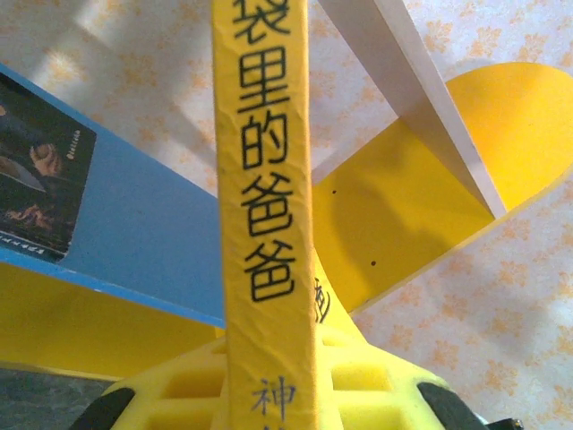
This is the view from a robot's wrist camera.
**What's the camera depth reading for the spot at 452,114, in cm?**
From where the picture was taken, the spot at 452,114 is about 23.6 centimeters away.

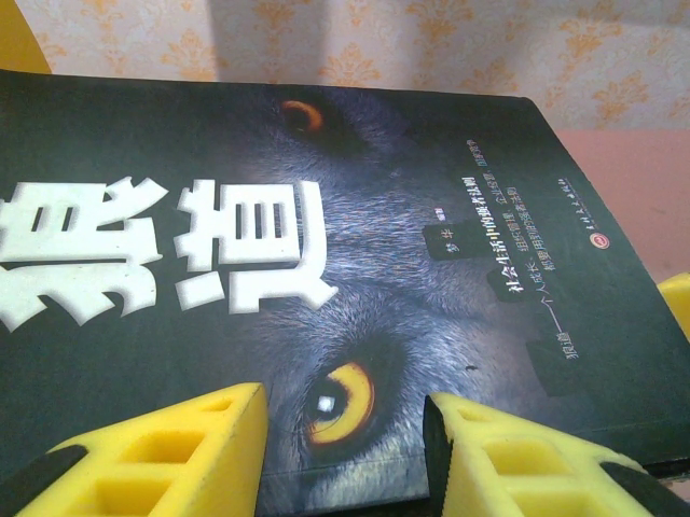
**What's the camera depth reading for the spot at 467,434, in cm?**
From where the picture was taken, the spot at 467,434 is about 7.1 centimeters away.

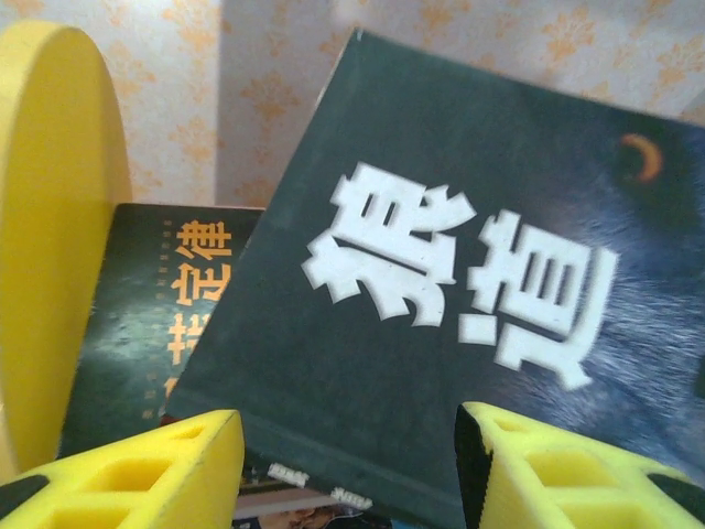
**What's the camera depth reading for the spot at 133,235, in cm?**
From where the picture was taken, the spot at 133,235 is about 21.9 centimeters away.

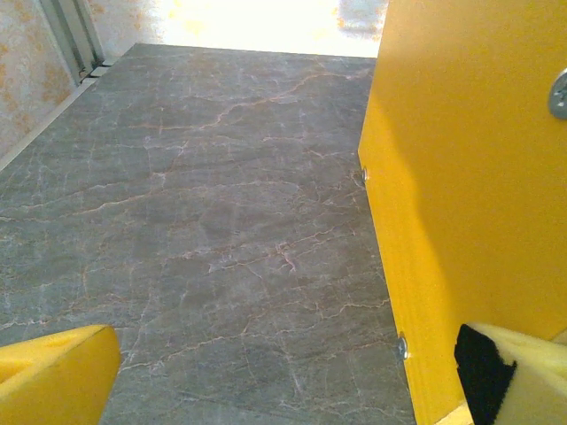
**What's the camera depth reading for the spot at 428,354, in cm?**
From where the picture was taken, the spot at 428,354 is about 14.1 centimeters away.

